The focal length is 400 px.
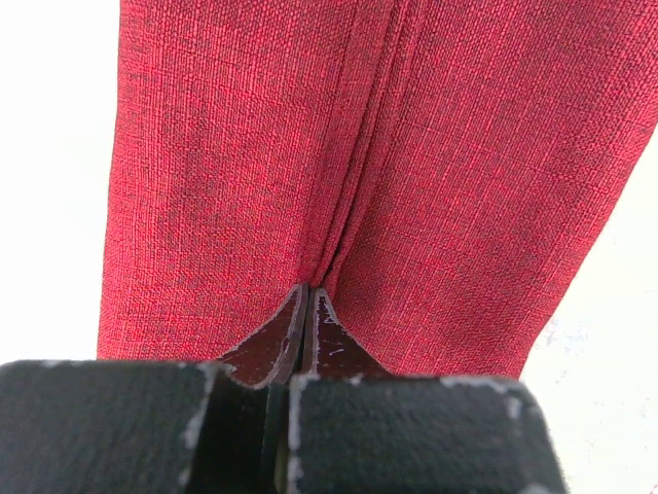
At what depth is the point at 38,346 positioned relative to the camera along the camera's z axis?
185 mm

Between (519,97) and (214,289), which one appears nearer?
(519,97)

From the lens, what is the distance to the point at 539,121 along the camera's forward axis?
124 millimetres

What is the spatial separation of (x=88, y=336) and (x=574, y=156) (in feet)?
0.669

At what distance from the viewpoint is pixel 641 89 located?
113 millimetres

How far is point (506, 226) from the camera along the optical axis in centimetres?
13.5

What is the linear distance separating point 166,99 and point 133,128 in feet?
0.049

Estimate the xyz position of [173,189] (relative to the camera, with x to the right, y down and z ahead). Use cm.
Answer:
(-5.0, -1.9, 13.1)

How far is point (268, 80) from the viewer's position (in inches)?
4.76

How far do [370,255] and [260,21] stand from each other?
8.3cm

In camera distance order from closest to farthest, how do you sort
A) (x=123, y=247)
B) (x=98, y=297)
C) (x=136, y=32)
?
(x=136, y=32) → (x=123, y=247) → (x=98, y=297)

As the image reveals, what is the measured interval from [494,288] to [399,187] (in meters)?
0.049

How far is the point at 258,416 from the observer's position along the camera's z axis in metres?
0.047

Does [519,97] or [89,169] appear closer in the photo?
[519,97]

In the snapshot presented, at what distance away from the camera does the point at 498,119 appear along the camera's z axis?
0.127 meters

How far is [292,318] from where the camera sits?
10.9 centimetres

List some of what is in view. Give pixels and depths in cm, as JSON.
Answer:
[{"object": "napkin", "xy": [227, 154], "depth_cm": 12.9}]

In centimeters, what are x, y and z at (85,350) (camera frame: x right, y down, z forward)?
(-11.1, 4.6, 18.3)
